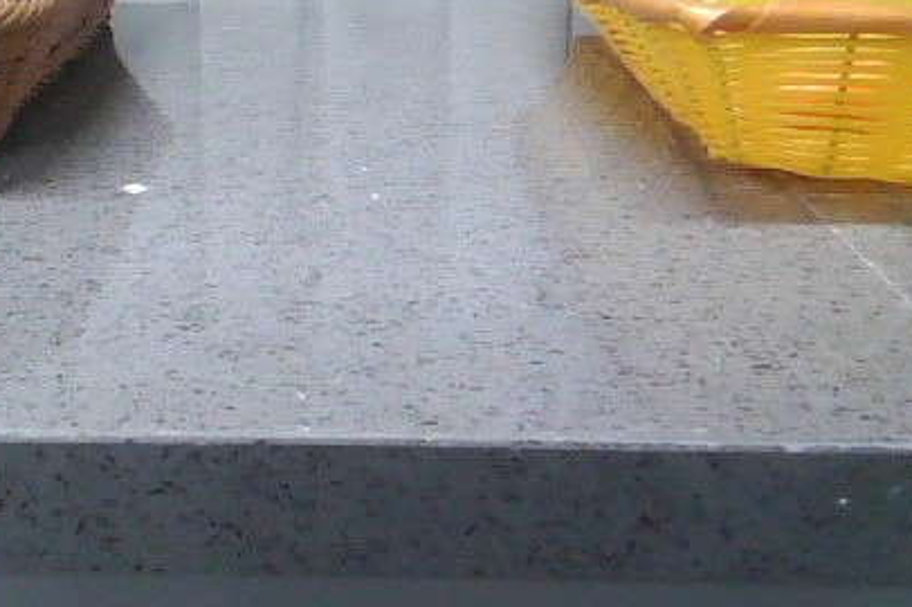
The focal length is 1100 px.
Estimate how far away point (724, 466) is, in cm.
25.1
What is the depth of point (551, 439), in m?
0.25
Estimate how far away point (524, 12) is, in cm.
84.0
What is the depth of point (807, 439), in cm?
25.0
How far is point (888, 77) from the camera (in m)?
0.34
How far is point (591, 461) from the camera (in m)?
0.25
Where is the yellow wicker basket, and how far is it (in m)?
(877, 86), 0.344 m
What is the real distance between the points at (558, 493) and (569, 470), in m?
0.006
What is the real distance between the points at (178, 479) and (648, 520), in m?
0.11
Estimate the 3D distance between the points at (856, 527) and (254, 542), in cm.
14.0
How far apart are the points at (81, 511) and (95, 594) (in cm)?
4.4
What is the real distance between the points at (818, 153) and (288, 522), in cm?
22.6
